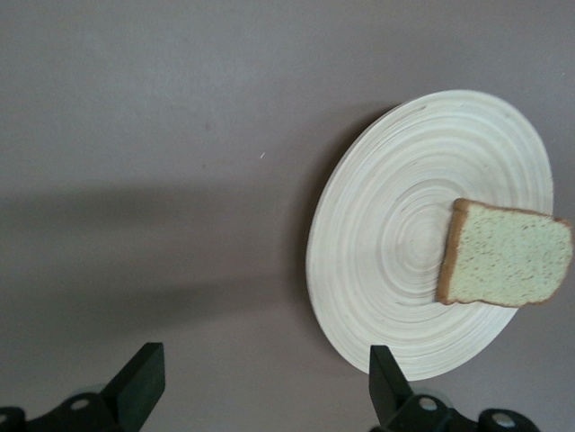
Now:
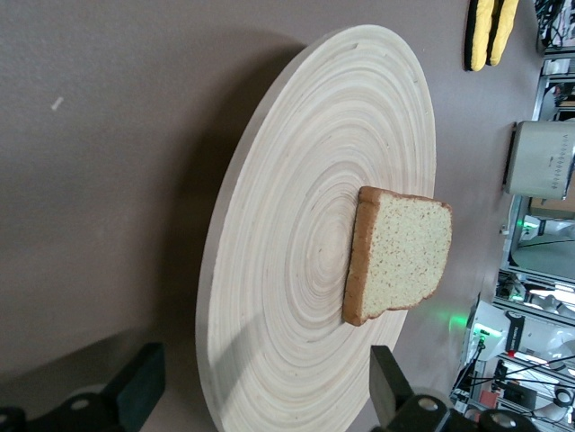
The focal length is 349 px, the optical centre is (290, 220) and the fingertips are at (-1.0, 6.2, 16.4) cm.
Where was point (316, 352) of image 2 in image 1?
[405, 313]
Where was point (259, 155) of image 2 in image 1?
[345, 176]
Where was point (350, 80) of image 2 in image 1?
[428, 126]
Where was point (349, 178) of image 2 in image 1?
[441, 191]
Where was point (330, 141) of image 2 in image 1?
[416, 166]
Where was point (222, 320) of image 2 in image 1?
[321, 259]
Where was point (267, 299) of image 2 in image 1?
[360, 260]
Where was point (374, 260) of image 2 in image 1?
[462, 256]
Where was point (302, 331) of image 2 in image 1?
[392, 293]
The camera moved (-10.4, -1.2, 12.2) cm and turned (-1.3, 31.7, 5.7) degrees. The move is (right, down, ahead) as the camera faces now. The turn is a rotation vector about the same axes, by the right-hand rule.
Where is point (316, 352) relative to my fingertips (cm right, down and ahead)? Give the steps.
Same point in image 1: (405, 313)
Lens distortion: small
With the camera's turn undone = (405, 313) rotated by (1.3, -31.7, -5.7) degrees = (215, 300)
Shift in x = 215 - 316 = -101 px
Pixels from centre = 215 - 290 = -75 px
Depth = (focal length × move right - pixels from centre × move ahead) / shift = (349 × (-10.4) - (-75) × 12.2) / (-101) = (-3629.6 - (-915)) / (-101) = -2714.6 / (-101) = 26.9 cm
Right of the camera = (x - centre x) × depth / focal length = (316 - 290) × 26.9 / 349 = 2.0 cm
Down from the camera = (y - centre y) × depth / focal length = (352 - 220) × 26.9 / 349 = 10.2 cm
Offset = (right, down, depth) - fingertips = (2.0, 10.2, 26.9) - (-1.0, 6.2, 16.4) = (3.0, 4.0, 10.5) cm
Between the fingers? no
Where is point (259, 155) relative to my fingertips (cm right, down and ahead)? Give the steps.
Same point in image 1: (345, 176)
Lens distortion: small
With the camera's turn undone = (345, 176) rotated by (1.3, -31.7, -5.7) degrees = (138, 169)
Shift in x = 138 - 259 = -121 px
Pixels from centre = 138 - 290 = -152 px
Depth = (focal length × move right - pixels from centre × move ahead) / shift = (349 × (-10.4) - (-152) × 12.2) / (-121) = (-3629.6 - (-1854.4)) / (-121) = -1775.2 / (-121) = 14.7 cm
Right of the camera = (x - centre x) × depth / focal length = (259 - 290) × 14.7 / 349 = -1.3 cm
Down from the camera = (y - centre y) × depth / focal length = (155 - 220) × 14.7 / 349 = -2.7 cm
Offset = (right, down, depth) - fingertips = (-1.3, -2.7, 14.7) - (-1.0, 6.2, 16.4) = (-0.3, -8.9, -1.7) cm
Between the fingers? no
